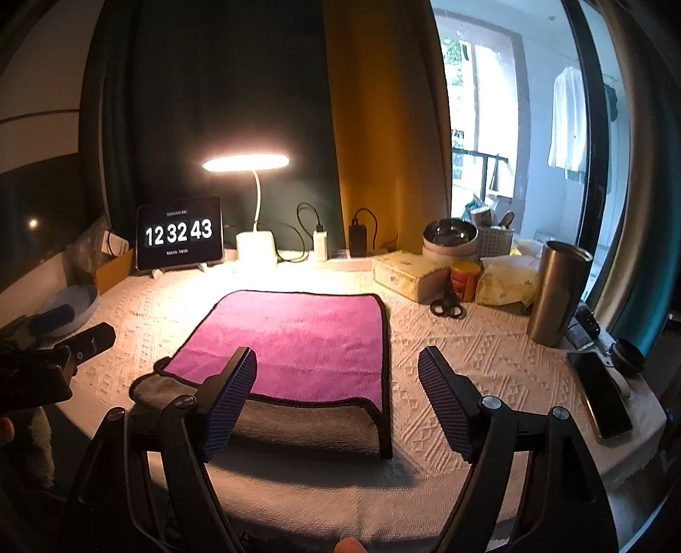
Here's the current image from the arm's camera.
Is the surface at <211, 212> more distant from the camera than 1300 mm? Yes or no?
no
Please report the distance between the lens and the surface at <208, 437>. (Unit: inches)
2.4 in
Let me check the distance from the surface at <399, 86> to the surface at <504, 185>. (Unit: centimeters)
213.0 cm
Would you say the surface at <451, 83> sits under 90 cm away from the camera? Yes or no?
no
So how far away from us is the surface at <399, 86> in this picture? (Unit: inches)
17.0 in
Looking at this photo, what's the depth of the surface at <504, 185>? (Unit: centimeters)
195.7 cm
